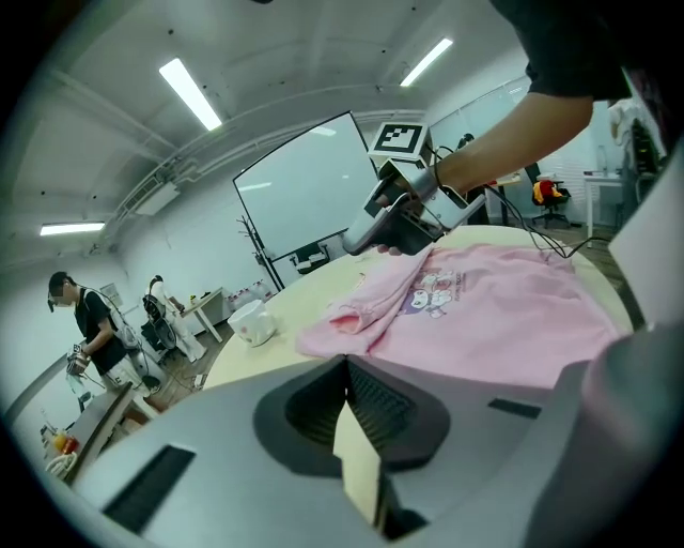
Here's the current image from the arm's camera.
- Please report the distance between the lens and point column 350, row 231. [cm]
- I'd estimate 21.4 centimetres.
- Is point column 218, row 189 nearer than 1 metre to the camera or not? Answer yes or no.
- no
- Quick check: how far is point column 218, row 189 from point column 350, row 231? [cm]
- I'd say 372.0 centimetres.
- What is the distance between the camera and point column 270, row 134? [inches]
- Roughly 80.1 inches.
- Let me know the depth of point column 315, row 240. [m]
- Approximately 1.391 metres.
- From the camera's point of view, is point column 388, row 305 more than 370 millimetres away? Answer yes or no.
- no
